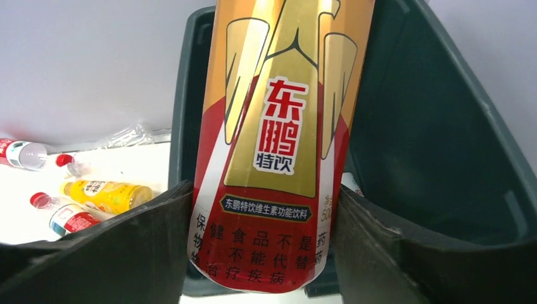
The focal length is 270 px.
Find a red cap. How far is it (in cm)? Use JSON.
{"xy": [64, 159], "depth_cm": 61.7}
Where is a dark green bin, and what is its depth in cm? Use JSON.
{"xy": [437, 164], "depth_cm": 29.0}
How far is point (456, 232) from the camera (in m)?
0.266
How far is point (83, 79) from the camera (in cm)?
52.7
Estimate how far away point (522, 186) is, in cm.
19.2
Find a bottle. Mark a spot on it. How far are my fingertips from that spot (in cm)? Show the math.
Where the fingertips would meet: at (261, 184), depth ~ 14.9 cm
Bottle: at (113, 197), depth ~ 52.7 cm
Forward = object depth - fingertip depth = 52.7 - 14.9 = 37.8 cm
Right of the fingertips ~ -29.6 cm
Down from the fingertips ~ 7.4 cm
Straight-line distance = sqrt(forward**2 + right**2 + down**2) = sqrt(37.8**2 + (-29.6)**2 + 7.4**2) = 48.6 cm
